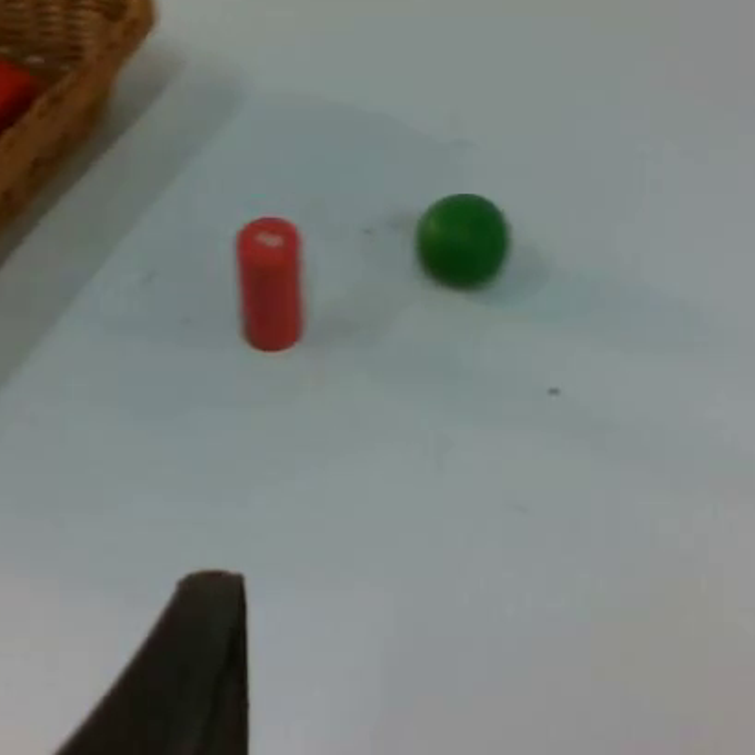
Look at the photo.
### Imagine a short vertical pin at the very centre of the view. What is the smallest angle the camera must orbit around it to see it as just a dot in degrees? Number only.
40

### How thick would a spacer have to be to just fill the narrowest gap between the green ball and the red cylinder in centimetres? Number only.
6.4

